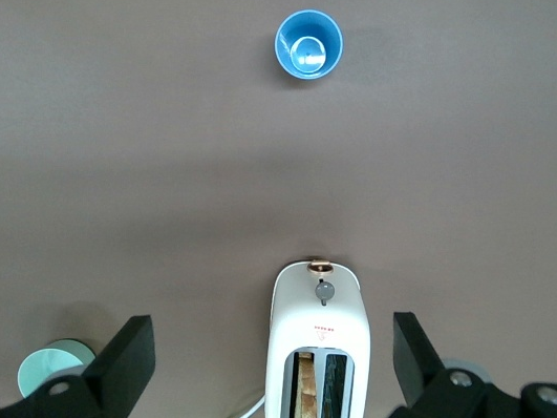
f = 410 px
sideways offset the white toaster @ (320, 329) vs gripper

Right: 3.8 centimetres.

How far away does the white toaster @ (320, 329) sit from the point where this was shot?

Approx. 50.0 centimetres.

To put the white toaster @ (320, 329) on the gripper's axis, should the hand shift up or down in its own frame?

Down.

